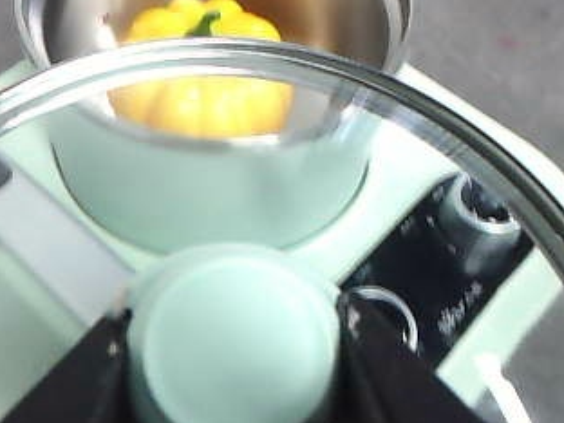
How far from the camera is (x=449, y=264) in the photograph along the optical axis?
1.164ft

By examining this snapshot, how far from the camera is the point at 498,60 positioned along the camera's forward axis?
49.6 cm

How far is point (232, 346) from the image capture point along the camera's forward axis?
0.110 meters

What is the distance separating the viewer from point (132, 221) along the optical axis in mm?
335

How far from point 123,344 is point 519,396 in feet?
1.029

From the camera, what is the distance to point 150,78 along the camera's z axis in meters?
0.180

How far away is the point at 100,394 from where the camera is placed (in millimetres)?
95

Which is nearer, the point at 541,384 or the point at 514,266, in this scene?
the point at 514,266

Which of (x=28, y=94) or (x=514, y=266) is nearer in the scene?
(x=28, y=94)

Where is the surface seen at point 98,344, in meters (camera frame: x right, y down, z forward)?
(-0.023, 0.017, 0.106)

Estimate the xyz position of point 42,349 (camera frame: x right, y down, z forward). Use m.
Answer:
(-0.085, 0.049, 0.292)

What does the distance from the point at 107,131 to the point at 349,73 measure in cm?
12.6

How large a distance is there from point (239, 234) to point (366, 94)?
6.18 inches

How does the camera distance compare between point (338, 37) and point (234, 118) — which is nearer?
point (234, 118)

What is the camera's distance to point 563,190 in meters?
0.380

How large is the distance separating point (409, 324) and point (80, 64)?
0.198m

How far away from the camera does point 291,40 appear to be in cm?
40.2

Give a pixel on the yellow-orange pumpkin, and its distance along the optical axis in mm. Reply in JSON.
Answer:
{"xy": [208, 109], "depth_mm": 321}
